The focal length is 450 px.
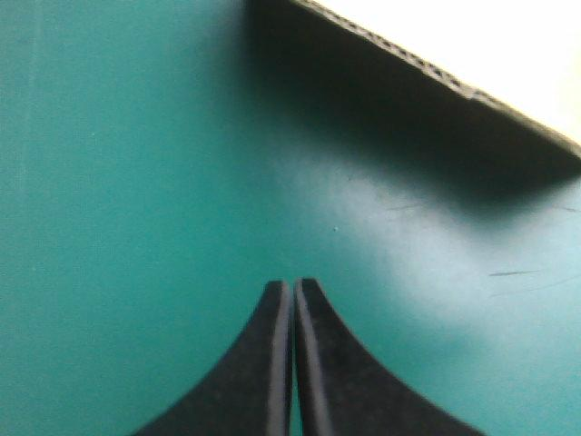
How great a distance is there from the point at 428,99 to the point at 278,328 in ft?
0.408

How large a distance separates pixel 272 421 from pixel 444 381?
0.129 m

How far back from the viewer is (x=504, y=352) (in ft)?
0.543

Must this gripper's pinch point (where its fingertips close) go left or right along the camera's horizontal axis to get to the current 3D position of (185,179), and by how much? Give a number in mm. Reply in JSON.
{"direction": "left", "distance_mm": 45}

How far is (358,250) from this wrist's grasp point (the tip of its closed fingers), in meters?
0.065

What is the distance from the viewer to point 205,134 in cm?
19.4

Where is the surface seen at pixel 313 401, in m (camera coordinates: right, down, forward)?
(0.004, 0.031, 0.067)

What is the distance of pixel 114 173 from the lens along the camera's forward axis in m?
0.200

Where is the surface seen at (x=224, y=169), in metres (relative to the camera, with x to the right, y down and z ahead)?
(-0.027, -0.011, 0.191)

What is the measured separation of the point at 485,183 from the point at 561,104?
0.040 meters

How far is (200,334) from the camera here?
0.611ft

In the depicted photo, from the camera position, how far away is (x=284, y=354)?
0.084 meters

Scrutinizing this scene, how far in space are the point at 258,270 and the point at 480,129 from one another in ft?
0.341

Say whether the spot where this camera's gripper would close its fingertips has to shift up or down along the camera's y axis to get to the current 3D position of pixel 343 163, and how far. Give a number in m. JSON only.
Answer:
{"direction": "up", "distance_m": 0.045}

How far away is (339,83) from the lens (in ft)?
0.611

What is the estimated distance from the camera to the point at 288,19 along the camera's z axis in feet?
0.633

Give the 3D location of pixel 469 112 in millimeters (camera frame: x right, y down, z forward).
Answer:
(71, -33, 176)

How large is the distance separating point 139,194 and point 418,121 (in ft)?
0.399

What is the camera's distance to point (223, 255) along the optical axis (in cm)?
18.8

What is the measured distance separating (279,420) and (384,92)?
14.7 cm

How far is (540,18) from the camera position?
17.4cm

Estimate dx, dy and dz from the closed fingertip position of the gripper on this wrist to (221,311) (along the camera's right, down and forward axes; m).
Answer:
(-0.029, 0.016, 0.066)
